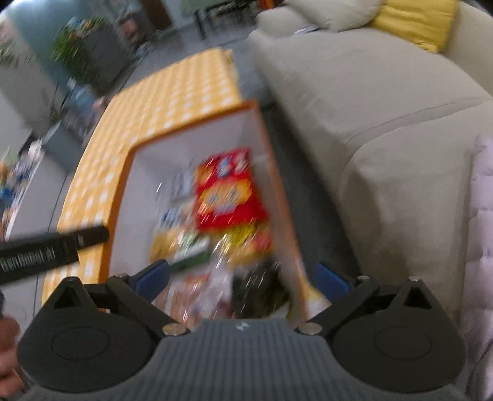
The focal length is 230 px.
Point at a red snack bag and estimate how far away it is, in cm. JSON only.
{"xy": [228, 199], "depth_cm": 31.0}
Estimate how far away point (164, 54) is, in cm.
283.2
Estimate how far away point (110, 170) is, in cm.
54.7
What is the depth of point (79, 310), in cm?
5.4
